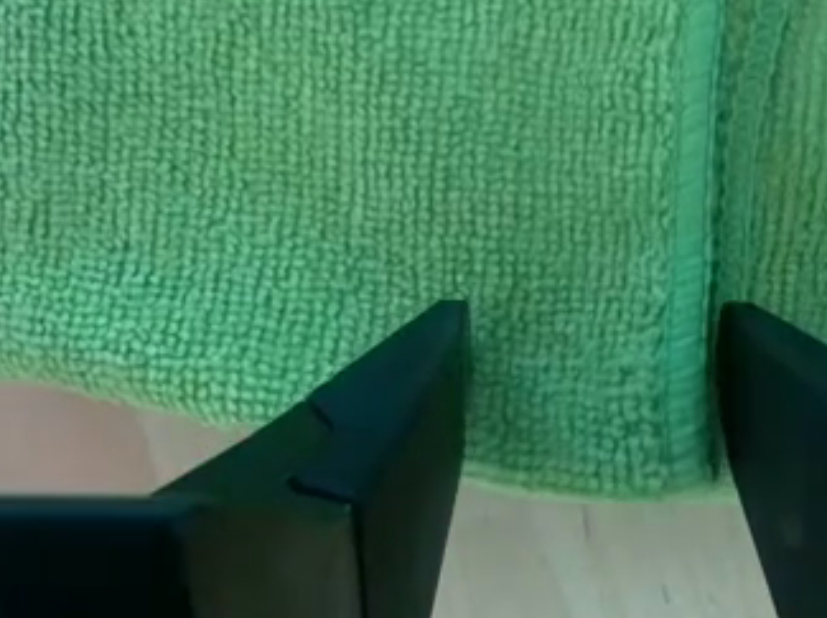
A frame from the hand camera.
Prompt: Wrist camera view: which way, up or down, to aim the gripper at the teal towel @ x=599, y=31?
Response: up

